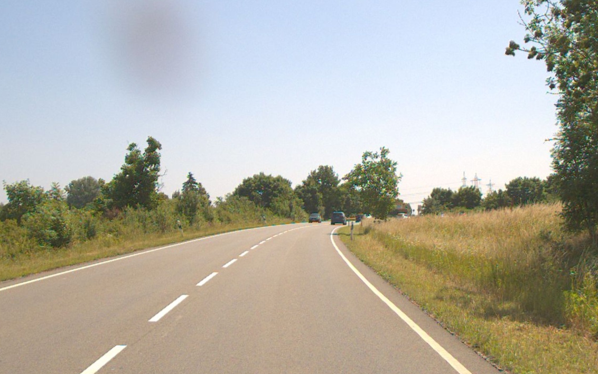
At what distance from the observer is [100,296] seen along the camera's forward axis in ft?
48.6

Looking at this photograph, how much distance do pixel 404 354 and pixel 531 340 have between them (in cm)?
226

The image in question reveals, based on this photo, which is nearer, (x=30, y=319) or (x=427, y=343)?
(x=427, y=343)

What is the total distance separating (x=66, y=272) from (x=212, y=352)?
12098 millimetres

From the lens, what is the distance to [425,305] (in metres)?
14.4

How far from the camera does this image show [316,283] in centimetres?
1817

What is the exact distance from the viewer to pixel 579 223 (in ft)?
71.0

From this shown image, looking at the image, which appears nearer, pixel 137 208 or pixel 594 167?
pixel 594 167

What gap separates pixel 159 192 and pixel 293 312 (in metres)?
44.0

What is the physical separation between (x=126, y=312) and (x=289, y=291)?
456 centimetres

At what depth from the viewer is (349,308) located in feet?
44.8

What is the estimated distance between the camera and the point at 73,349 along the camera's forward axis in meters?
9.12

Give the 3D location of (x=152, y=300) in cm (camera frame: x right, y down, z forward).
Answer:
(-247, 183, 1441)

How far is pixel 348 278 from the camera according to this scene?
19746mm

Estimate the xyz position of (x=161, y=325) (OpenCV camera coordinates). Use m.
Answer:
(-1.83, 1.75, 11.31)

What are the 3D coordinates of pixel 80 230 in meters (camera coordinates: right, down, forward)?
(-9.25, 1.73, 36.10)

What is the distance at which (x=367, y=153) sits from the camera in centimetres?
6371

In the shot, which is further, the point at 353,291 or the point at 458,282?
the point at 458,282

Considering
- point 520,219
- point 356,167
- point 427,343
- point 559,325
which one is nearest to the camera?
point 427,343

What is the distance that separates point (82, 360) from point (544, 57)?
49.9 feet

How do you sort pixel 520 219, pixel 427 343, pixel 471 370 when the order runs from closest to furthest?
pixel 471 370 → pixel 427 343 → pixel 520 219

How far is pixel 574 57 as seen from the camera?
18914 mm

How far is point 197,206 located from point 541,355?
55997 mm
